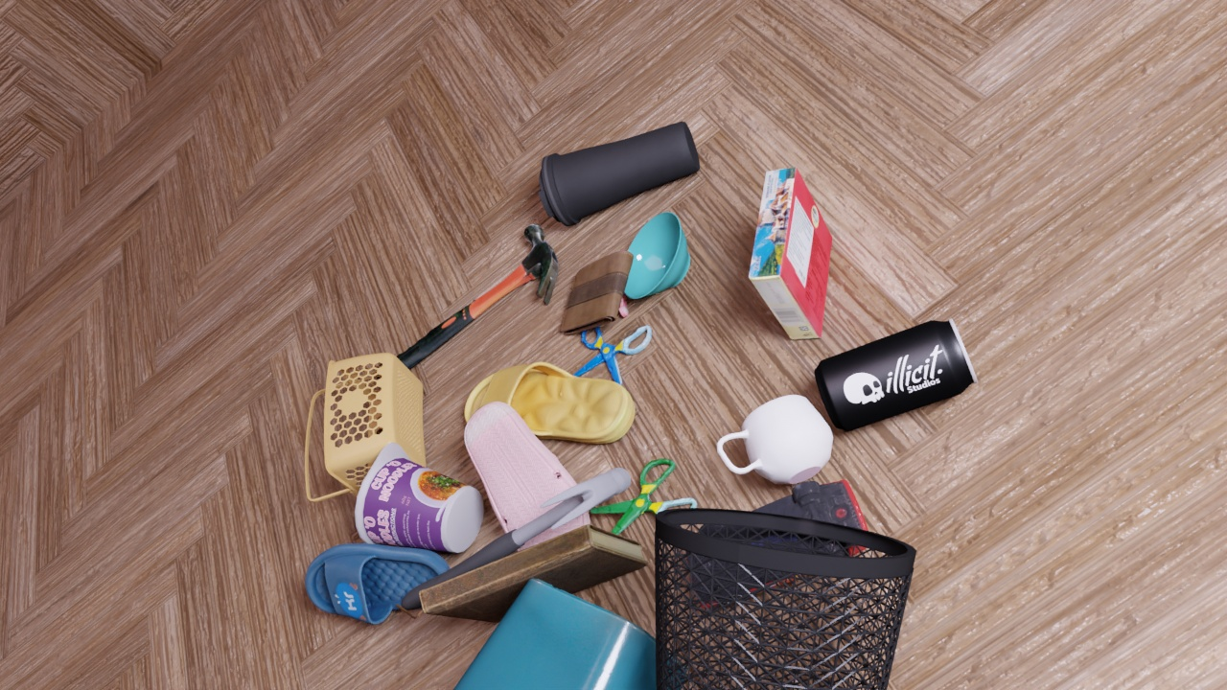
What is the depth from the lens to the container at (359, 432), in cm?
122.6
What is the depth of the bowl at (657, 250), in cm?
114.3
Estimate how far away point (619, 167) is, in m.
1.196
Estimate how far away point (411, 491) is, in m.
1.048
